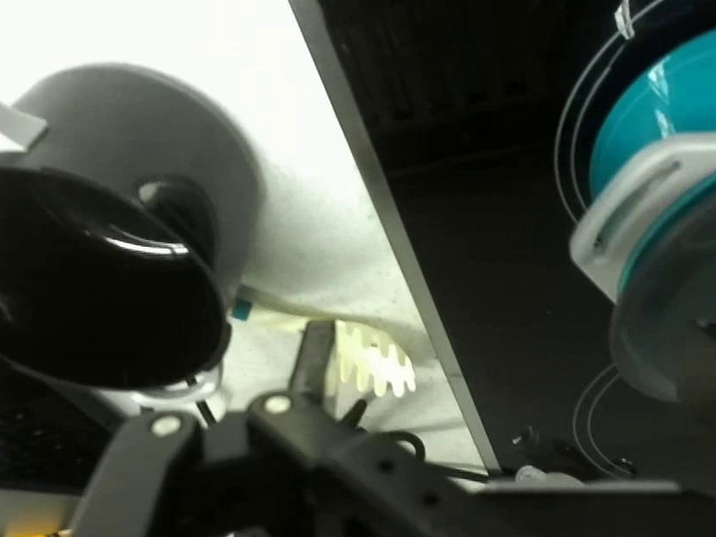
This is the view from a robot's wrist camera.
Tell which is farther away: the black pot at pixel (145,128) or the spot at (669,235).
(1) the spot at (669,235)
(2) the black pot at pixel (145,128)
2

Find the distance between the spot at (202,257) and the camera.
(1) 0.214 metres
(2) 0.140 metres
(3) 0.327 metres
1

Checking: how far is the black pot at pixel (145,128) from the pale utensil at pixel (371,357)?
(1) 0.299 metres
(2) 0.100 metres
(3) 0.173 metres
(4) 0.058 metres
3

